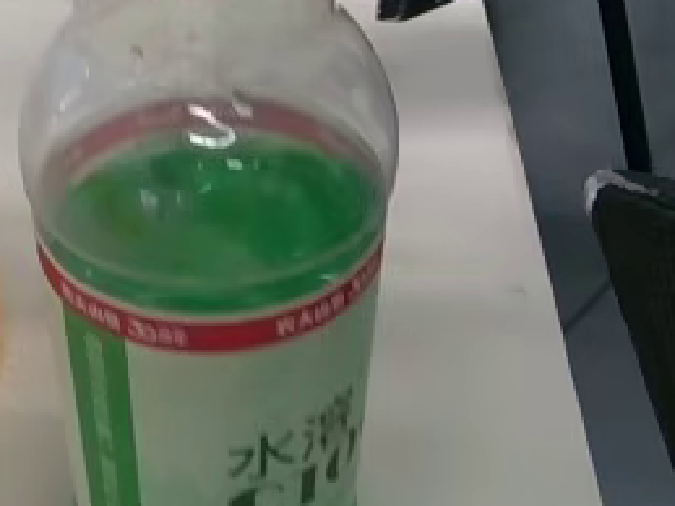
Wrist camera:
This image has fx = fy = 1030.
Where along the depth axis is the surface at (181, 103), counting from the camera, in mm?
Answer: 154 mm
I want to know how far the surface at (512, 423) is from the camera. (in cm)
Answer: 28.6 cm
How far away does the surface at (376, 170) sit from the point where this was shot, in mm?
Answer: 172 mm
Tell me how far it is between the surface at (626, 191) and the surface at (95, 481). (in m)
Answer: 0.135 m
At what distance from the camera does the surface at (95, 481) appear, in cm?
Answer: 20.2 cm
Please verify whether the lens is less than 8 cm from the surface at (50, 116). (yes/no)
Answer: No
